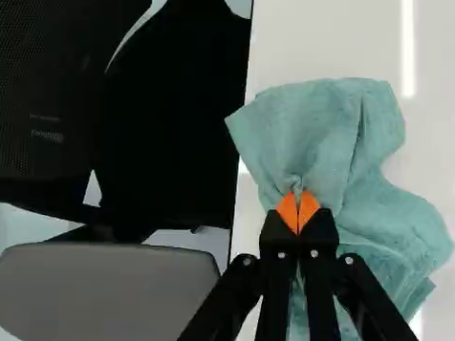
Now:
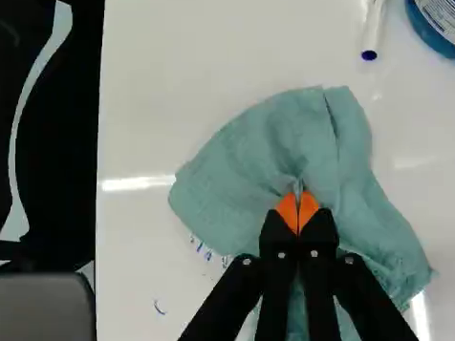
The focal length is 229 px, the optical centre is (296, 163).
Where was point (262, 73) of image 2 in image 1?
[406, 84]
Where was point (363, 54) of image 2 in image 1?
out of view
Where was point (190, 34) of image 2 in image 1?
[338, 35]
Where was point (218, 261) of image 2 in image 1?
hidden
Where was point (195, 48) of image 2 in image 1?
[342, 49]
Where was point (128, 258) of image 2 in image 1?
hidden
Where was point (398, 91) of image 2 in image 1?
out of view
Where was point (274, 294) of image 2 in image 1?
on the gripper
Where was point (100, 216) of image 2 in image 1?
[238, 200]
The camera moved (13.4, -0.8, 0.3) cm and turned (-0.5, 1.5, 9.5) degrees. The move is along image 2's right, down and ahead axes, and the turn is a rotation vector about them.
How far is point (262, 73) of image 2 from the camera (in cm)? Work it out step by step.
Match in image 1: (406, 84)
Lens distortion: small
With the camera's turn undone = (406, 84) rotated by (0.5, -1.5, -9.5) degrees = (385, 66)
Parallax in x = 385 - 262 = 123 px
Pixels from centre = 385 - 296 = 89 px
Depth = (focal length × move right - pixels from centre × move ahead) / parallax = (229 × 13.4 - 89 × 0.3) / 123 = (3068.6 - 26.7) / 123 = 3041.9 / 123 = 24.7 cm
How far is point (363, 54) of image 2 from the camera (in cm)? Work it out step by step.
Match in image 1: out of view, so can't triangulate
Estimated depth ≈ 24.5 cm
